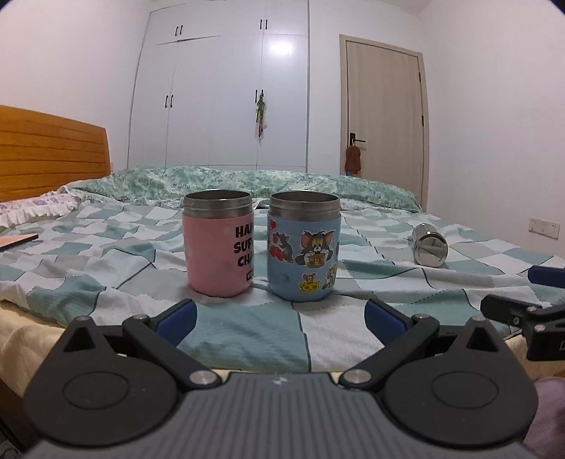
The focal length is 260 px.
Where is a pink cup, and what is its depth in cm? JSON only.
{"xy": [219, 244], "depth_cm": 26.4}
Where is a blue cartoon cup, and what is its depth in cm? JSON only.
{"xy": [304, 247], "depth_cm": 26.1}
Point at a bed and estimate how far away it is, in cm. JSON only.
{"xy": [106, 268], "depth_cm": 29.4}
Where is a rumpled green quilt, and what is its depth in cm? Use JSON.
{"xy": [247, 184], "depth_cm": 115.9}
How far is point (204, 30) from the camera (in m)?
1.949
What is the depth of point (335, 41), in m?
2.018
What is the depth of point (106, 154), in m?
1.730
